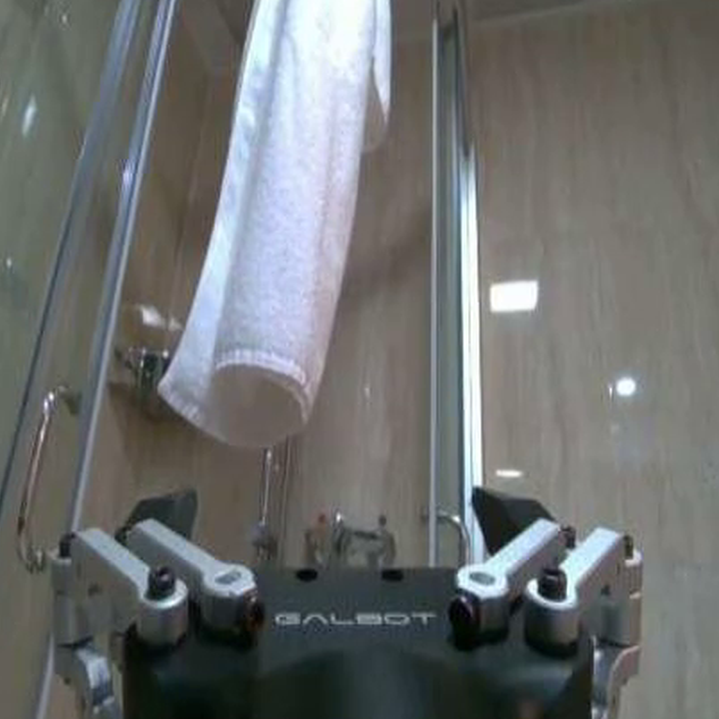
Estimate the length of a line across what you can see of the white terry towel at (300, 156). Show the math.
True size ≈ 16.3 cm
Edge pixels: (230, 140), (357, 170)
Apparent size = √((357 − 230)² + (170 − 140)²) = 130 px
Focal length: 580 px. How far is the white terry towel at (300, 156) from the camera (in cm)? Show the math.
Depth = focal length × true size / apparent size = 580 × 16.3 / 130 = 72.7 cm
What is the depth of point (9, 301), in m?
1.098
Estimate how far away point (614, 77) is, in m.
1.616
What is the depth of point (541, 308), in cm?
142.5
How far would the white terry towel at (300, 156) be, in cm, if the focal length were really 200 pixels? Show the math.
Depth = focal length × true size / apparent size = 200 × 16.3 / 130 = 25.1 cm
